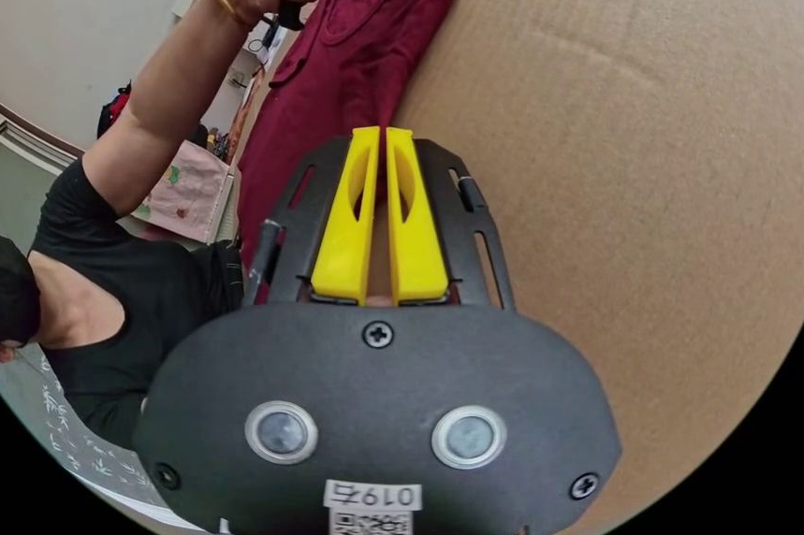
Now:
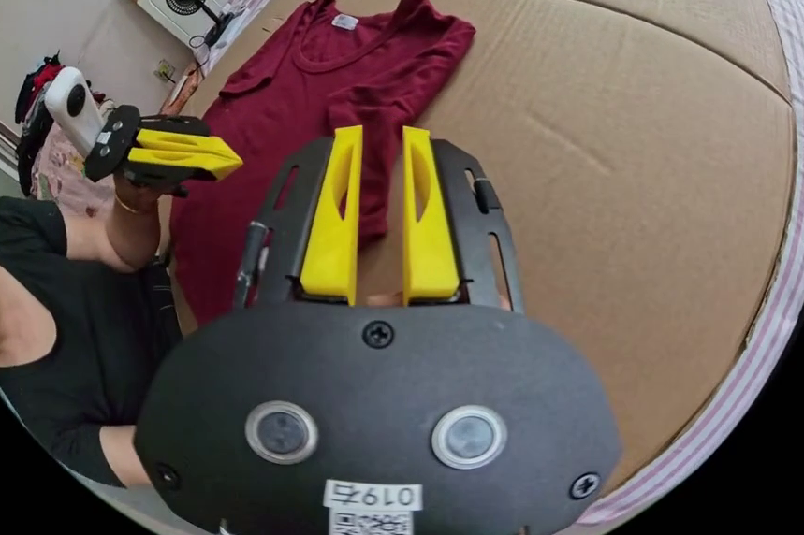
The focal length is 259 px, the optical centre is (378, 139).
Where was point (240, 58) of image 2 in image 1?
[285, 49]
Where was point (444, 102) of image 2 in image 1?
[443, 38]
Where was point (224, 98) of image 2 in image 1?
[274, 89]
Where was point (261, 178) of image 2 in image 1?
[297, 152]
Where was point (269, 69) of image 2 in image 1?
[303, 52]
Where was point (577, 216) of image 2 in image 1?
[610, 156]
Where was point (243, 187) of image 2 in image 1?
[285, 164]
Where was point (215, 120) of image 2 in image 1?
[268, 109]
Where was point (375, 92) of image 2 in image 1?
[377, 45]
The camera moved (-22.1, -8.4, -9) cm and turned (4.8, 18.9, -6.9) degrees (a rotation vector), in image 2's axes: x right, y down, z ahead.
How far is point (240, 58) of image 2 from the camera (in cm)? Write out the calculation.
Match in image 1: (285, 49)
Lens distortion: too large to triangulate
Estimated depth ≈ 203.5 cm
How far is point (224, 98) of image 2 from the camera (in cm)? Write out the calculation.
Match in image 1: (274, 89)
Lens distortion: too large to triangulate
Estimated depth ≈ 162.5 cm
